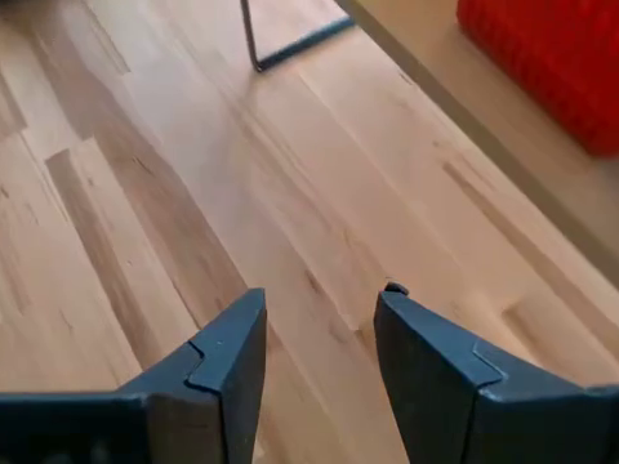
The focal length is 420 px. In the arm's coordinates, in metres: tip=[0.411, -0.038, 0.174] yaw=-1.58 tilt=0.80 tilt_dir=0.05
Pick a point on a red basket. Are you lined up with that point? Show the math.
Red basket: pixel (592, 52)
Going straight down, the gripper lands at: (314, 378)
Offset right in the picture ≈ 0.092 m
Offset up in the picture ≈ 0.085 m
Picture right, in the arm's axes = (cos(yaw), sin(yaw)) = (cos(-1.58), sin(-1.58)) = (-0.009, -1.000)
Picture up, in the arm's axes = (-sin(yaw), cos(yaw)) = (1.000, -0.009)
Move = offset right × picture right + offset up × picture up = 0.092 × (-0.009, -1.000) + 0.085 × (1.000, -0.009) = (0.084, -0.093) m
Goal = tip + move = (0.411, -0.038) + (0.084, -0.093) = (0.495, -0.131) m
Length of the move = √(0.084² + (-0.093)²) = 0.125 m
Lined up (within 0.02 m)? 0.125 ≥ 0.02, so no
